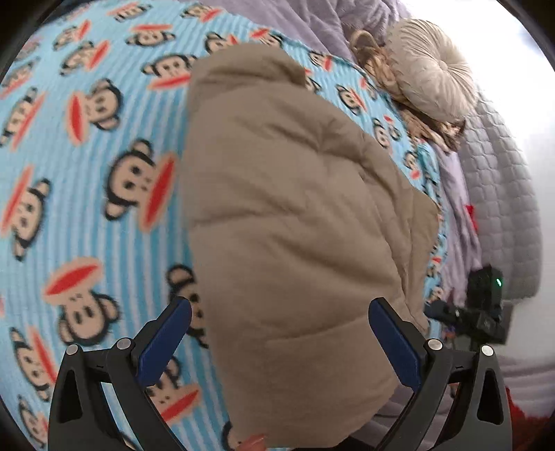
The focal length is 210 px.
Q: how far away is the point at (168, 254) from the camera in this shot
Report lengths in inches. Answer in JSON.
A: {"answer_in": 6.8}
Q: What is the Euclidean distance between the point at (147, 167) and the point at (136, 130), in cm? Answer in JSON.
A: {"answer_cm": 4.6}
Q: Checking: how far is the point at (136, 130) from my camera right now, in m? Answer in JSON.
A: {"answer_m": 0.161}
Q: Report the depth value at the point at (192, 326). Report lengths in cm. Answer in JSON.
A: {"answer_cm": 17.6}
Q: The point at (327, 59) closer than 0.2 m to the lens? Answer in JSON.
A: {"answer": false}
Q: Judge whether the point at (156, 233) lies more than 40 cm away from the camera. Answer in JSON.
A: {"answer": false}
